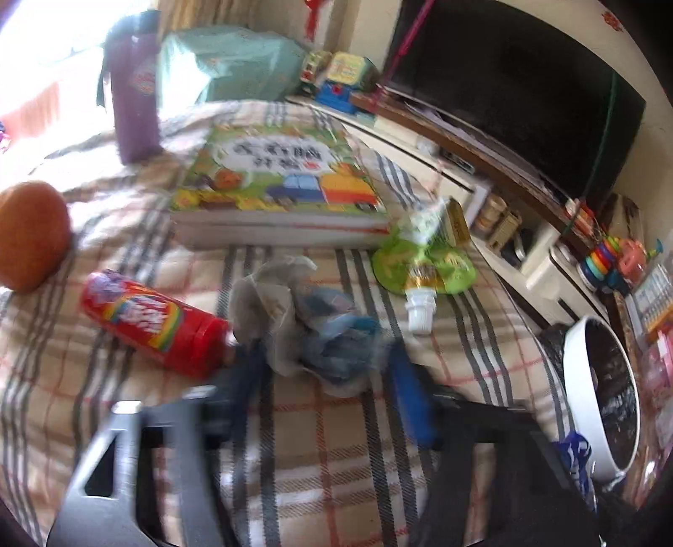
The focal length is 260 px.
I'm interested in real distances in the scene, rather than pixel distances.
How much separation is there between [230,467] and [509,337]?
0.661ft

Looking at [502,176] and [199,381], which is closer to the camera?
[199,381]

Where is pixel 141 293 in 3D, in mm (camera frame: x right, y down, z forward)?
(-95, 8, 111)

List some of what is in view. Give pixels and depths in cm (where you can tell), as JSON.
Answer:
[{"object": "picture book", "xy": [278, 181], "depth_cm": 19.1}, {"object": "orange ball", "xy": [32, 236]}, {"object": "purple bottle", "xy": [133, 93]}, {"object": "bin", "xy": [602, 396]}, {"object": "green spouted pouch", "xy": [425, 269], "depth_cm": 16.5}, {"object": "blanket", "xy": [337, 463], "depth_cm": 9.8}]

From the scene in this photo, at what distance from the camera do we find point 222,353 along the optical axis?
4.73 inches

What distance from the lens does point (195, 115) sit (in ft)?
1.037

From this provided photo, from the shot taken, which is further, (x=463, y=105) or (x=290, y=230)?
(x=463, y=105)

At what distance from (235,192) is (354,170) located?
0.116 meters

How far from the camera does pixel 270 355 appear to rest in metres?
0.102

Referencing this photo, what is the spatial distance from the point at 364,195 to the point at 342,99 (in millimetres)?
1270

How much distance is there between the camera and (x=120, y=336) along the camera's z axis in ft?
0.328

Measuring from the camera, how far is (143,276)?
0.460 ft

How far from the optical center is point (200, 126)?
11.59 inches

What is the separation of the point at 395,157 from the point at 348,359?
112.8 centimetres

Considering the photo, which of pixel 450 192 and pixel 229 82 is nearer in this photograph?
pixel 450 192

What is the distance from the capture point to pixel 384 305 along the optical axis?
165mm

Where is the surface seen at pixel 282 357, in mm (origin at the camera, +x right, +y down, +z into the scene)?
(-17, 33, 101)

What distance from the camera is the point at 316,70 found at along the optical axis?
1.151 m
